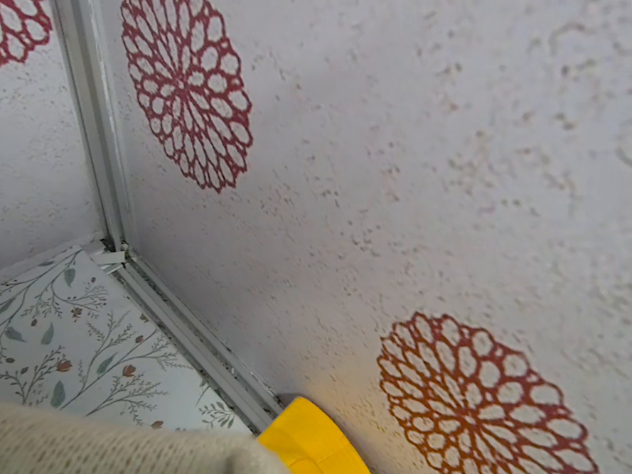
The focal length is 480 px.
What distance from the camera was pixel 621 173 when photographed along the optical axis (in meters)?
0.230

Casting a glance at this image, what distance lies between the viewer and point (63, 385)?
513 millimetres

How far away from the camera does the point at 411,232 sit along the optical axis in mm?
333

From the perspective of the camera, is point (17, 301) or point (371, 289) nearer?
point (371, 289)

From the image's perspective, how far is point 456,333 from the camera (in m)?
0.342

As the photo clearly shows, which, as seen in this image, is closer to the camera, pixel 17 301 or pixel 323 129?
pixel 323 129

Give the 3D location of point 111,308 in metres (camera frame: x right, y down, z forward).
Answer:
(-0.263, 0.086, 0.592)

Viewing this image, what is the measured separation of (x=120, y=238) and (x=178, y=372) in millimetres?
260

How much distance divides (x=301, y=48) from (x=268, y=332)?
0.998ft

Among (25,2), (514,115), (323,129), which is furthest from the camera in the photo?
(25,2)

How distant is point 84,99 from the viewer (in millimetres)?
575

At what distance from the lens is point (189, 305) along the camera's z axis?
2.193 feet

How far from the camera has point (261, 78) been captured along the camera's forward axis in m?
0.379

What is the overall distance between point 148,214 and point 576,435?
0.541 metres

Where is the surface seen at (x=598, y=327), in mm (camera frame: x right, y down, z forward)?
(152, 46, 269)

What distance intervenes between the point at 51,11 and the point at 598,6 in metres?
0.558

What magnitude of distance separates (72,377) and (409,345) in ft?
1.253

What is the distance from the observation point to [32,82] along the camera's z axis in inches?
21.89

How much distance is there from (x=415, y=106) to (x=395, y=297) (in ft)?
0.461

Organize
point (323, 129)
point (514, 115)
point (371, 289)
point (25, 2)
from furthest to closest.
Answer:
point (25, 2)
point (371, 289)
point (323, 129)
point (514, 115)

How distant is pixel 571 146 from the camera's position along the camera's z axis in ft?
0.789

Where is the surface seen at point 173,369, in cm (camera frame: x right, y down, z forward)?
(-16.7, 14.5, 54.2)
